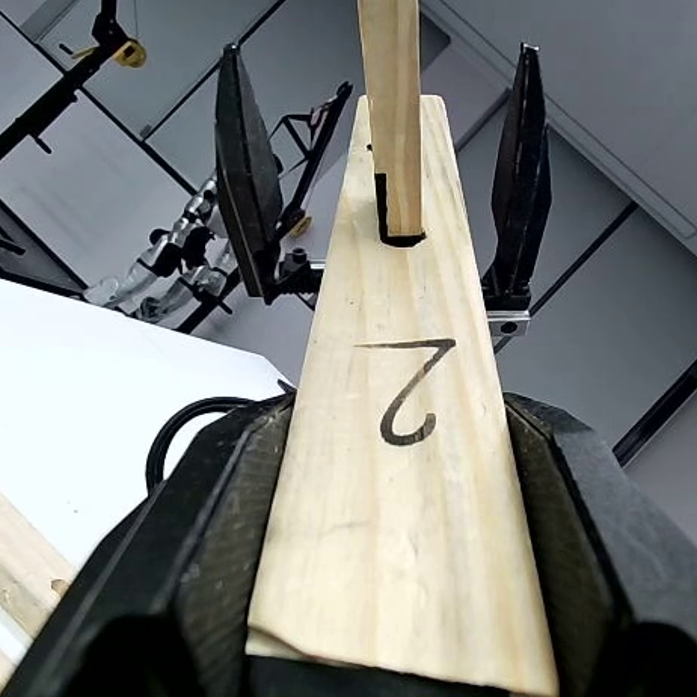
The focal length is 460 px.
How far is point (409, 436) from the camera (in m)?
0.087
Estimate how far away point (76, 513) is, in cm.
35.8
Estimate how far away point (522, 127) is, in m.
0.154
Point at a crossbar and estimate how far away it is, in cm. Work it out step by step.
Location: (388, 94)
Opposite edges: (370, 110), (420, 109)
Size in pixels = √((420 - 370)² + (110 - 109)²) = 50 px
Physical size ≈ 1.1 cm
Depth = focal length · physical size / size in pixels = 460 · 1.1 / 50 = 10.1 cm
